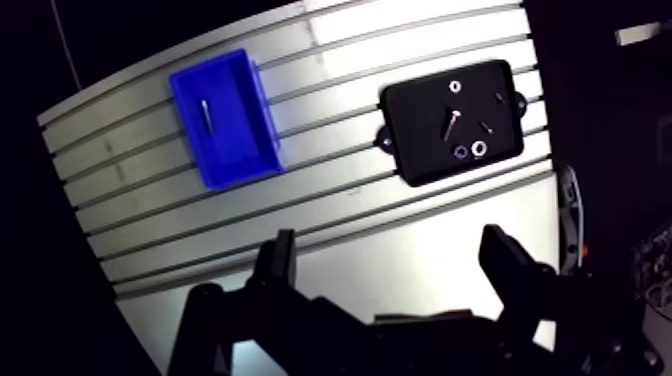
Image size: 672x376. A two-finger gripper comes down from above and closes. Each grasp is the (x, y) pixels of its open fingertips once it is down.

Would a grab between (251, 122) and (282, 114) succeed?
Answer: Yes

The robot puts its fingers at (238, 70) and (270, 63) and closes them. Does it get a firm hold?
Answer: No

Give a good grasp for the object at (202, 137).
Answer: [[185, 149], [220, 137]]

